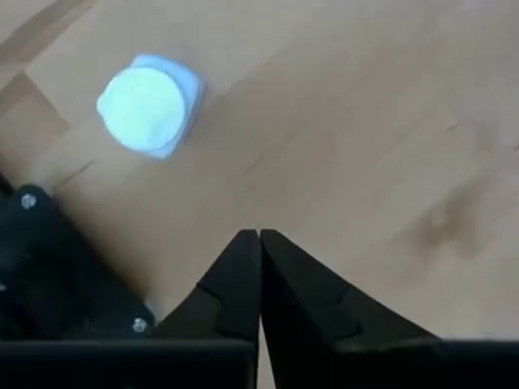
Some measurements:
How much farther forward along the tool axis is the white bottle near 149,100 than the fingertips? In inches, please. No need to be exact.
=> 4 in along the approach axis.
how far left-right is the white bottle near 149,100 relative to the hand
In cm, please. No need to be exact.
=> 4 cm to the left or so.
